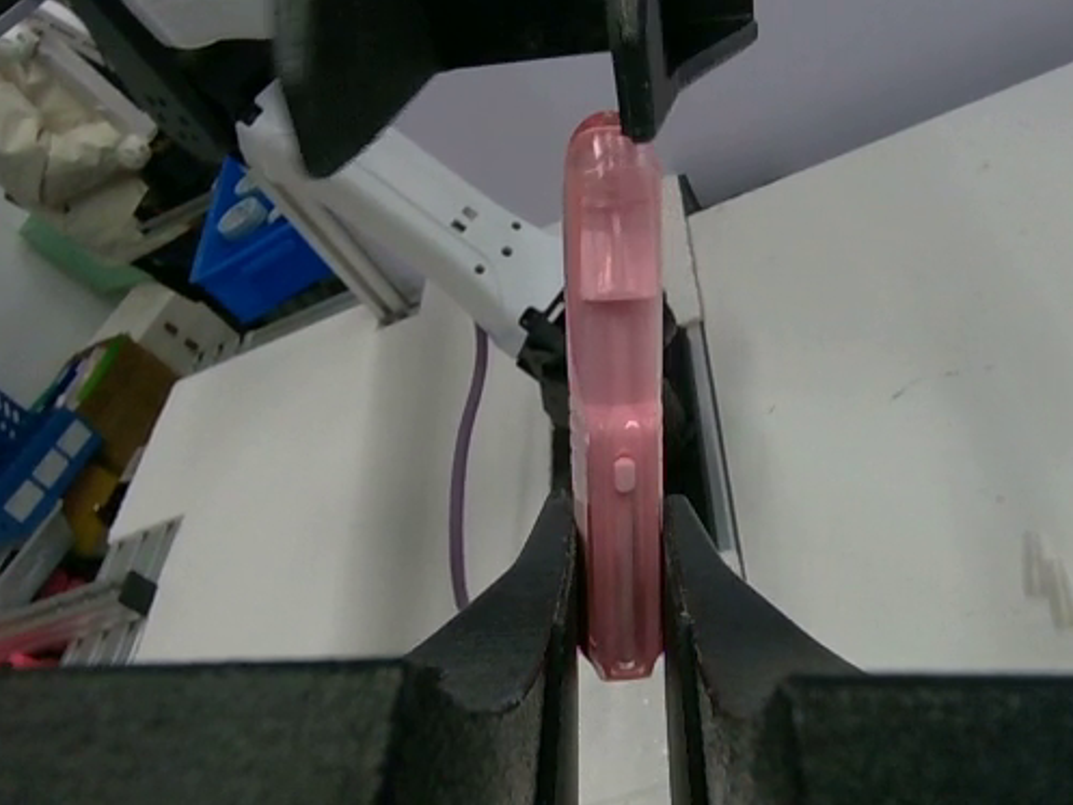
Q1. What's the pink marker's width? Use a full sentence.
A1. The width of the pink marker is 1.2 centimetres.

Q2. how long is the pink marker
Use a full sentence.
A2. End to end, the pink marker spans about 7.8 centimetres.

